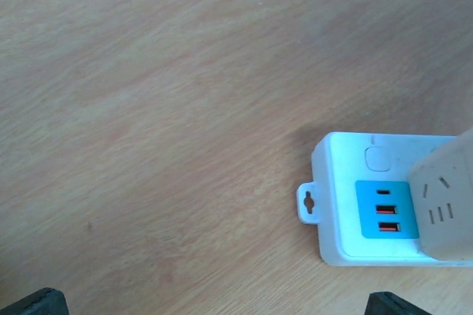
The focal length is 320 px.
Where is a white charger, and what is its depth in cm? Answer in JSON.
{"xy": [358, 200], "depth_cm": 18.1}
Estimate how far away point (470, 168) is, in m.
0.142
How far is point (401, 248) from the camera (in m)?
0.175
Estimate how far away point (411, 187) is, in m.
0.181
